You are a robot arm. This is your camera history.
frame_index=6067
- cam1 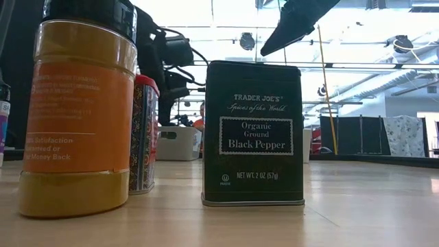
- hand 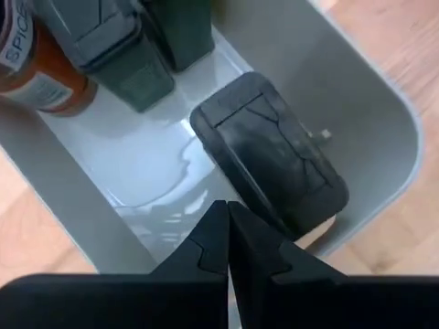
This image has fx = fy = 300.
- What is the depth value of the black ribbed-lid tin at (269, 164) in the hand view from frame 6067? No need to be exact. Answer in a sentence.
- The distance from the camera to the black ribbed-lid tin at (269, 164) in the hand view from frame 6067 is 10 cm.
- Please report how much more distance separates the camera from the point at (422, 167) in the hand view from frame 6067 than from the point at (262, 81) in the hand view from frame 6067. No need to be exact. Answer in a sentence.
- The offset in depth of the point at (422, 167) in the hand view from frame 6067 relative to the point at (262, 81) in the hand view from frame 6067 is 8 cm.
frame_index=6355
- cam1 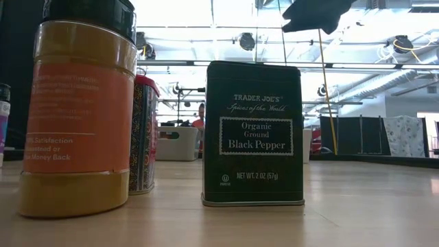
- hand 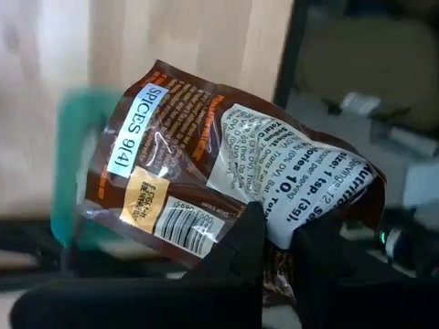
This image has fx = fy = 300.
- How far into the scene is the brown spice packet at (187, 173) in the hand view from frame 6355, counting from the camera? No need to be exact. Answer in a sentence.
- The depth of the brown spice packet at (187, 173) in the hand view from frame 6355 is 11 cm.
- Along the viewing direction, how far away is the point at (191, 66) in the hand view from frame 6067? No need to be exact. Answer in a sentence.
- Looking through the camera, the point at (191, 66) in the hand view from frame 6067 is about 18 cm away.
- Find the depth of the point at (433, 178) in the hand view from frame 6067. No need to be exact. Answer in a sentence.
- In camera coordinates, the point at (433, 178) in the hand view from frame 6067 has a depth of 18 cm.
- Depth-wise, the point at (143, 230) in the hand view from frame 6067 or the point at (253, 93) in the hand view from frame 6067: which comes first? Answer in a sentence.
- Measured from the camera, the closer of the point at (143, 230) in the hand view from frame 6067 and the point at (253, 93) in the hand view from frame 6067 is the point at (253, 93) in the hand view from frame 6067.
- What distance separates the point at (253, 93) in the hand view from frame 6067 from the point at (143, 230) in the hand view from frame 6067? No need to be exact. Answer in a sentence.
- The Euclidean distance from the point at (253, 93) in the hand view from frame 6067 to the point at (143, 230) in the hand view from frame 6067 measures 12 cm.
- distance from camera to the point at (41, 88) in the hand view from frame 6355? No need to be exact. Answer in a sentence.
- From where the picture was taken, the point at (41, 88) in the hand view from frame 6355 is about 26 cm away.
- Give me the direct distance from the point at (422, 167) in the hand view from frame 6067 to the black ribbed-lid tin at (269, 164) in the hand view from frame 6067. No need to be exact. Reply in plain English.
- Straight-line distance, the point at (422, 167) in the hand view from frame 6067 to the black ribbed-lid tin at (269, 164) in the hand view from frame 6067: 13 cm.
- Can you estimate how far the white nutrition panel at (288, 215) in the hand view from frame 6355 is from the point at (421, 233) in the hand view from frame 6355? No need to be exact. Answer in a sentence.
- distance from the point at (421, 233) in the hand view from frame 6355 to the white nutrition panel at (288, 215) in the hand view from frame 6355 is roughly 42 cm
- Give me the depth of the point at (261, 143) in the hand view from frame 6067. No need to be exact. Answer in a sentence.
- The point at (261, 143) in the hand view from frame 6067 has a depth from the camera of 10 cm.
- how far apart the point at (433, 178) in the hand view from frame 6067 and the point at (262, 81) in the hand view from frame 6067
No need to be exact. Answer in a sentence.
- Taking depth into account, the point at (433, 178) in the hand view from frame 6067 and the point at (262, 81) in the hand view from frame 6067 are 14 cm apart.
